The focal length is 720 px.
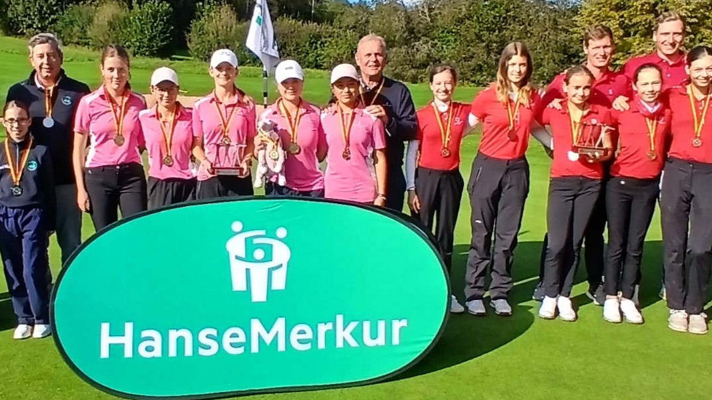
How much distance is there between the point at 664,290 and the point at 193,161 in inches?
135

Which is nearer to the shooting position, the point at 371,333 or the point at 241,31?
the point at 371,333

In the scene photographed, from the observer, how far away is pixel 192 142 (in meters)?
4.64

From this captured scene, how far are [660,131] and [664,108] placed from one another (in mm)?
166

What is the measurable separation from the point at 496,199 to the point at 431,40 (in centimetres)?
2806

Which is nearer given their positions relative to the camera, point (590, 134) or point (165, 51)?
point (590, 134)

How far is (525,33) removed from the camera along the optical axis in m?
30.2

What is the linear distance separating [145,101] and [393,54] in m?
27.6

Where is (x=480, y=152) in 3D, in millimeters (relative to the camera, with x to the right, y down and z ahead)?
(876, -341, 5183)

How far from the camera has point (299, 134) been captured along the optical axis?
451 centimetres

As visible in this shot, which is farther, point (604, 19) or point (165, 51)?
point (165, 51)

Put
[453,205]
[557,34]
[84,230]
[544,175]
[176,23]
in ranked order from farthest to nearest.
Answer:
[176,23] > [557,34] > [544,175] > [84,230] > [453,205]

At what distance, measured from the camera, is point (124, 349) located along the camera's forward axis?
3426 mm

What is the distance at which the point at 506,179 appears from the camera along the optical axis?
16.7 ft

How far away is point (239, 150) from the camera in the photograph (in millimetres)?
4589

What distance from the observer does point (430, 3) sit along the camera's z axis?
33.8 metres

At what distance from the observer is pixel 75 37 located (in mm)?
38215

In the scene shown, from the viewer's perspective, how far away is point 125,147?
4.51 meters

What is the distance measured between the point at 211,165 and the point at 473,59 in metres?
27.4

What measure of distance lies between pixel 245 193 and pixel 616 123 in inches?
102

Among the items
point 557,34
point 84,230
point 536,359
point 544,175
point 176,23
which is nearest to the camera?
point 536,359

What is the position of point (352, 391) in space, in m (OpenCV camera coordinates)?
(-0.02, 0.99, 3.73)

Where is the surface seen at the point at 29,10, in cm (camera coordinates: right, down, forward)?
(-1893, -1100, 4017)
